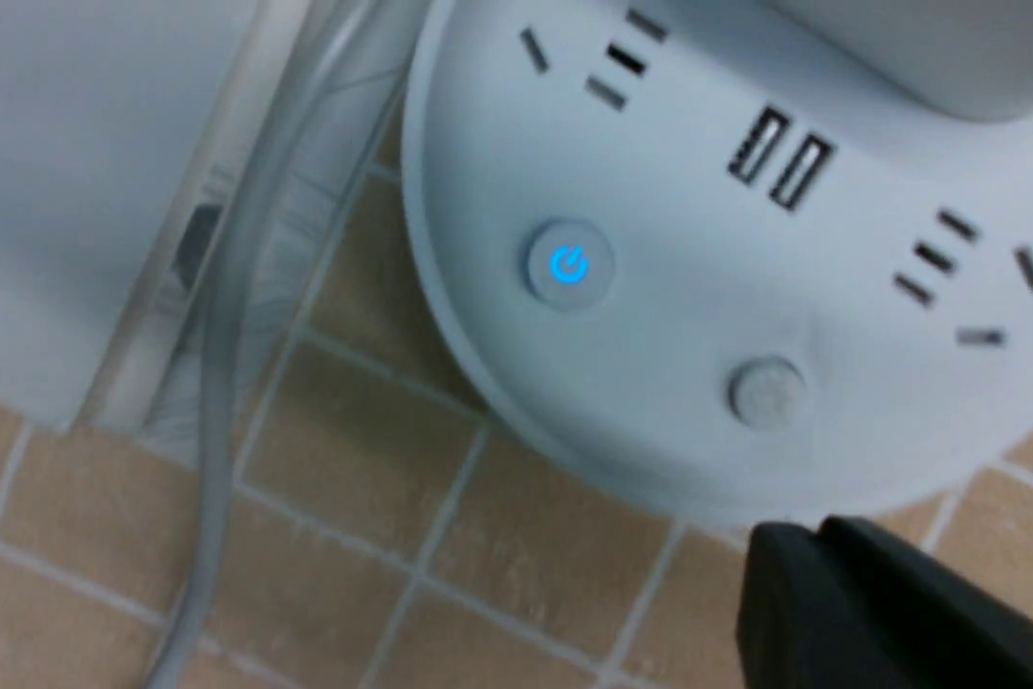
- d(the plain button at x=766, y=389, the blue button at x=567, y=265): 4.1 centimetres
- true width of the plain button at x=766, y=389: 1.3 centimetres
